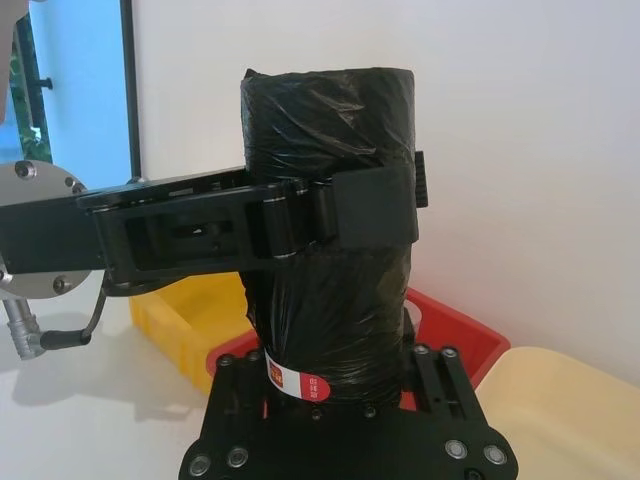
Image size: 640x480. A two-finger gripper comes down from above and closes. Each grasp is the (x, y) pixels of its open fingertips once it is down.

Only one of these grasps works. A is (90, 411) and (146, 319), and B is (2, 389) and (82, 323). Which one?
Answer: B

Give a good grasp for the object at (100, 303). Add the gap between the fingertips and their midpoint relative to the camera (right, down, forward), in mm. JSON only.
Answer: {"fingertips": [[13, 405], [80, 312]], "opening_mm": 57, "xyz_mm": [-124, 52, 178]}

